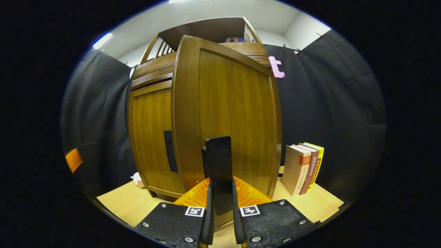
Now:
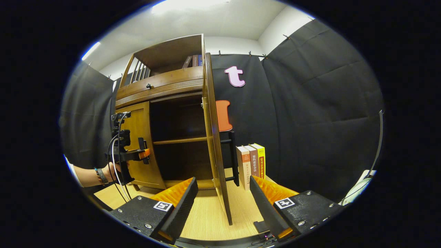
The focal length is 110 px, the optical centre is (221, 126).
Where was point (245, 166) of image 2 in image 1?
[302, 169]
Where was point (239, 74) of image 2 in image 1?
[278, 65]
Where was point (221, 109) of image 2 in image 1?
hidden
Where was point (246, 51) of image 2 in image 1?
[279, 43]
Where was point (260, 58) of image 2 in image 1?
[295, 52]
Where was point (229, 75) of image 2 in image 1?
[271, 64]
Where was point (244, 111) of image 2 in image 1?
[286, 105]
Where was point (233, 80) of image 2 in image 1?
[274, 70]
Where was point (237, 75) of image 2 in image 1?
[276, 65]
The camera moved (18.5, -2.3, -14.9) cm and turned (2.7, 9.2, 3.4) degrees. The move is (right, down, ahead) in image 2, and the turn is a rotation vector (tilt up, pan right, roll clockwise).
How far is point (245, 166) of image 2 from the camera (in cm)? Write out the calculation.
Match in image 1: (302, 169)
Lens distortion: too large to triangulate
Estimated depth ≈ 53.8 cm
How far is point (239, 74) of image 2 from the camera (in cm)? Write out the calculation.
Match in image 1: (278, 65)
Lens distortion: too large to triangulate
Estimated depth ≈ 107.6 cm
